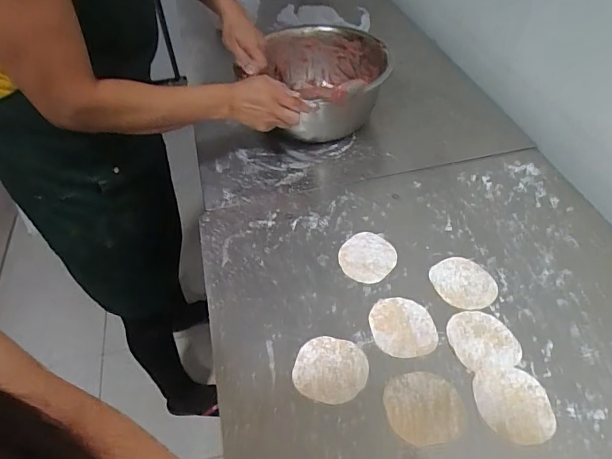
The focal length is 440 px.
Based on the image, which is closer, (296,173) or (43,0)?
(43,0)

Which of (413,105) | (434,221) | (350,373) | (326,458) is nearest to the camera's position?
(326,458)

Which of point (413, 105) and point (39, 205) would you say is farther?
point (413, 105)

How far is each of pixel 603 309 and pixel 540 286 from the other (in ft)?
0.257

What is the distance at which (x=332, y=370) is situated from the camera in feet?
1.736

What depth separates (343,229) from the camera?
26.61 inches

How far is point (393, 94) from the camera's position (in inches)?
36.86

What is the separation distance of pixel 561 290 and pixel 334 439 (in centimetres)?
36.1

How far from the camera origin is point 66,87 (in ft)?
1.881

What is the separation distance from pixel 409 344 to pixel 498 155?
16.11 inches

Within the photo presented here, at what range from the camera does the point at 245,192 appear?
745 millimetres

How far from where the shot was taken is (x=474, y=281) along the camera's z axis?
605 mm

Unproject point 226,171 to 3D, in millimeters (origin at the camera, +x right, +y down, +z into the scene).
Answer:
(-141, -103, 788)

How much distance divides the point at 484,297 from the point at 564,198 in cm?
24.8

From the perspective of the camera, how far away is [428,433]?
476mm

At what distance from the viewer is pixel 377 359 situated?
53.9 cm

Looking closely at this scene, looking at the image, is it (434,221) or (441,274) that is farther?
(434,221)

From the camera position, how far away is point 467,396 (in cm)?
50.1

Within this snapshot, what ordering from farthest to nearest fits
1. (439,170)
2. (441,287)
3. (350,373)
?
(439,170)
(441,287)
(350,373)

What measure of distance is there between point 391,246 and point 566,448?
12.50 inches

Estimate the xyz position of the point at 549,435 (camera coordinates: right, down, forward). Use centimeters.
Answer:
(26.1, 22.1, 47.3)

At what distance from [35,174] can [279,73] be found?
50.6cm

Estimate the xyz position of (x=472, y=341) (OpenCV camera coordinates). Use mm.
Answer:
(206, 138, 548)
